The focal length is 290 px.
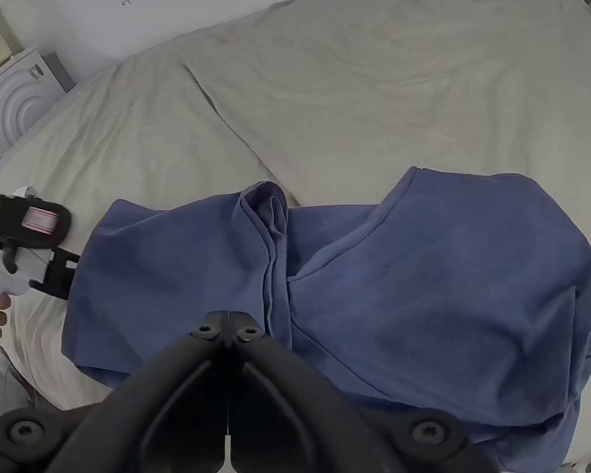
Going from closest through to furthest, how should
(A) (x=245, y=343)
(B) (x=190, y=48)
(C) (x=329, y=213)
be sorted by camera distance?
(A) (x=245, y=343) → (C) (x=329, y=213) → (B) (x=190, y=48)

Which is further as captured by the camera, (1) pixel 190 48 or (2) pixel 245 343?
(1) pixel 190 48

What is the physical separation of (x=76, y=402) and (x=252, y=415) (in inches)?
10.39

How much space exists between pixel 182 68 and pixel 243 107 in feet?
1.113

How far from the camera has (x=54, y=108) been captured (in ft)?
2.780

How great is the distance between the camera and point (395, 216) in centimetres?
20.3

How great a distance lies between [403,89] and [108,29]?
1.405 m

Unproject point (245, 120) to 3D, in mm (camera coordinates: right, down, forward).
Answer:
(-61, -151, 354)

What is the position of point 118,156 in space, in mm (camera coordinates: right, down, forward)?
(-278, -122, 387)

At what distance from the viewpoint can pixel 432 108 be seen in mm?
285

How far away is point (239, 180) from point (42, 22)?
1.717 metres

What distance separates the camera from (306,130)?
1.031 feet

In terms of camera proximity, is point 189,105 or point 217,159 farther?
point 189,105

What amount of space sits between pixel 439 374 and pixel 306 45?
1.737 ft

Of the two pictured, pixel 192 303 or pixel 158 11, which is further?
pixel 158 11

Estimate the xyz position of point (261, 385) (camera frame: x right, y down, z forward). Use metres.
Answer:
(-0.007, 0.039, 0.071)

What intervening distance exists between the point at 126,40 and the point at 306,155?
4.342ft

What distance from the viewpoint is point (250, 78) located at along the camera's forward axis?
16.72 inches

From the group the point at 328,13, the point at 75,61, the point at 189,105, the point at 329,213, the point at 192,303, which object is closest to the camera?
the point at 192,303

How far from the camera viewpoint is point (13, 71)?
0.746 m

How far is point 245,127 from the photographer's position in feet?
1.131

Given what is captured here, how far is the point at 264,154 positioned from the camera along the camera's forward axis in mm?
307

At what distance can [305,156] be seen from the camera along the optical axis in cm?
29.1
